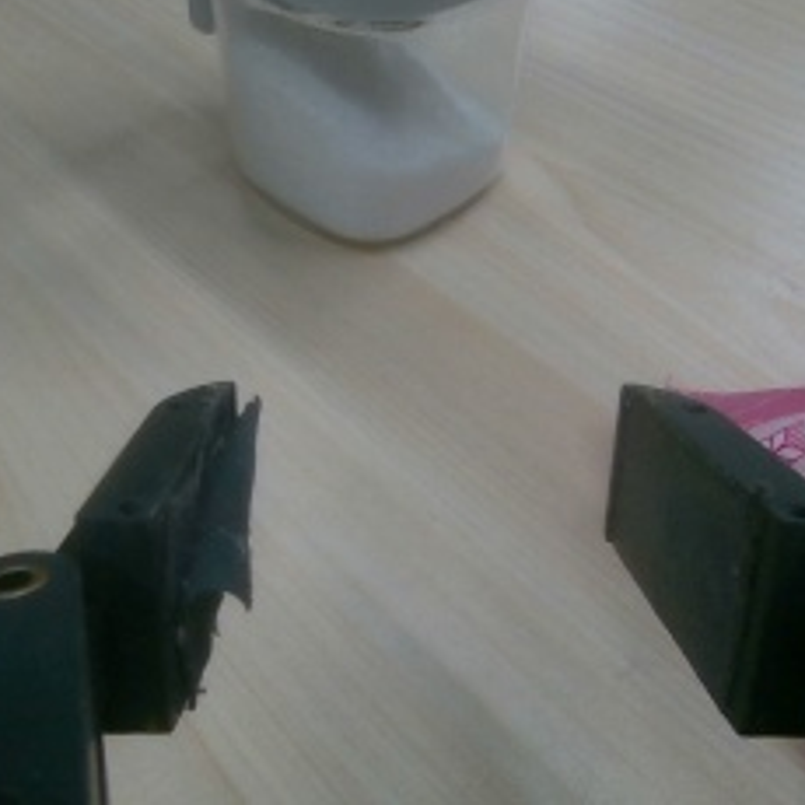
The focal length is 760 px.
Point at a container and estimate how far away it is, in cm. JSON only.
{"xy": [369, 47], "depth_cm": 18.1}
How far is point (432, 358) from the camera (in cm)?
19.3
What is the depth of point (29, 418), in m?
0.181
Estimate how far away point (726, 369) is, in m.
0.192
